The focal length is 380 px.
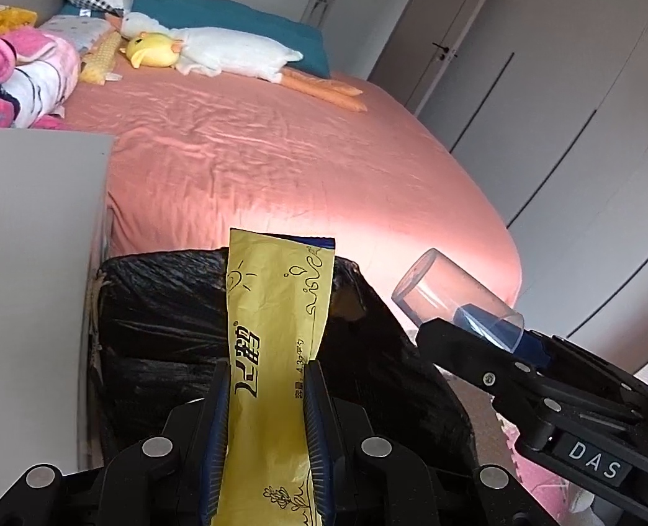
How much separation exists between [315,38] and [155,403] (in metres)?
1.951

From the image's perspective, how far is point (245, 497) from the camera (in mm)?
92

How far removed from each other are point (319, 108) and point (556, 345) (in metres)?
1.442

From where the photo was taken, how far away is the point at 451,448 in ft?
1.173

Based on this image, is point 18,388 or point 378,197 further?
point 378,197

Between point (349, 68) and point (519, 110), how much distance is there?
8.036 feet

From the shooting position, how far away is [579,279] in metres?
1.683

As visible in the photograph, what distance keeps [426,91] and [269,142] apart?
1906mm

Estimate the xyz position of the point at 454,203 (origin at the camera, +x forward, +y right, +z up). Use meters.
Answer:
(1.356, 0.485, 0.224)

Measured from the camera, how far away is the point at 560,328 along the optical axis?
1760mm

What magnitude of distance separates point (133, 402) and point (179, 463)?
1.313 feet

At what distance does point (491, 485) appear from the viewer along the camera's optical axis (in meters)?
0.065

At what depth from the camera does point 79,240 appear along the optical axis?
0.229 meters

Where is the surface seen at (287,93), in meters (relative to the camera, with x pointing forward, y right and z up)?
(1.445, -0.129, 0.690)

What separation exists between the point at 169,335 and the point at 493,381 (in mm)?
391

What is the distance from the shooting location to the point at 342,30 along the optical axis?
3.649 m

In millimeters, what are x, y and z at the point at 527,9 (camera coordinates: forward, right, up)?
(1842, 1403, 1666)

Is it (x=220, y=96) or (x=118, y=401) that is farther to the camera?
(x=220, y=96)

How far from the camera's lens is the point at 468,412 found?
1.316 metres

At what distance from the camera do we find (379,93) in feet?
6.670

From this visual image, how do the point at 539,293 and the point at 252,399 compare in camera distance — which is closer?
the point at 252,399

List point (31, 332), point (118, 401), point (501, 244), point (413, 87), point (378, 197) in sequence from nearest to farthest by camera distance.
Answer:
point (31, 332), point (118, 401), point (378, 197), point (501, 244), point (413, 87)

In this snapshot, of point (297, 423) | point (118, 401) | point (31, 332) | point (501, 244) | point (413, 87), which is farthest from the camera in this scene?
point (413, 87)
